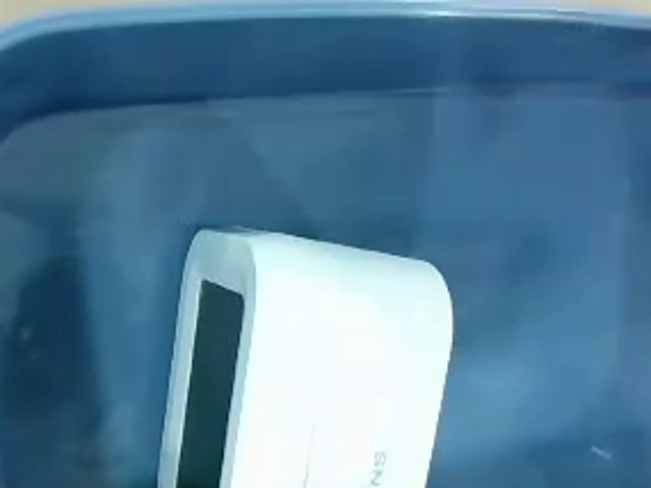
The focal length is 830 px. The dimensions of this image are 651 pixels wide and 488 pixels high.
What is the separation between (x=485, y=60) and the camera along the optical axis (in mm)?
220

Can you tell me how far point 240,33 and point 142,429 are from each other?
127mm

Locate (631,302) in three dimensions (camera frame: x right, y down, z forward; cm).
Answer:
(11.3, 1.9, 29.1)

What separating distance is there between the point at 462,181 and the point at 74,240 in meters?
0.122

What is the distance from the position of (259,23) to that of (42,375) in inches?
4.90

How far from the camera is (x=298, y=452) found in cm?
16.8

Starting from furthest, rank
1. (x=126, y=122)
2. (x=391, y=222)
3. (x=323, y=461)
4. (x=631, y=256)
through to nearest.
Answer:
1. (x=631, y=256)
2. (x=391, y=222)
3. (x=126, y=122)
4. (x=323, y=461)

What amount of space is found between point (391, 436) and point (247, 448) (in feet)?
0.106

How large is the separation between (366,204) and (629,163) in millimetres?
104

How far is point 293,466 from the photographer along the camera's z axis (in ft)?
0.552

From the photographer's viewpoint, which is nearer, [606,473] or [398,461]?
[398,461]

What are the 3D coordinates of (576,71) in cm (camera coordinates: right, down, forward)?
(7.8, -5.5, 24.7)

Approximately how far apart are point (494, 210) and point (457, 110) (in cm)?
3.5

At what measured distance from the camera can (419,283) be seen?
0.182 m

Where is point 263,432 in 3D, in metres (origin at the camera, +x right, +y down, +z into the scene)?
(-0.013, 0.038, 0.166)

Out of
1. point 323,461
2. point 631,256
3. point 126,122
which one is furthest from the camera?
point 631,256

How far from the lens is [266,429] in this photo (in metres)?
0.166

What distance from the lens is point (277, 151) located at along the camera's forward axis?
24.4cm

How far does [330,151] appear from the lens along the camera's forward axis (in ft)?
0.817

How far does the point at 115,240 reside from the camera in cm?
23.0

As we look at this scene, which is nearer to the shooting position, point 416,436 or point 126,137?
point 416,436

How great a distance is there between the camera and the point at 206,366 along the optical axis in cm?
19.5
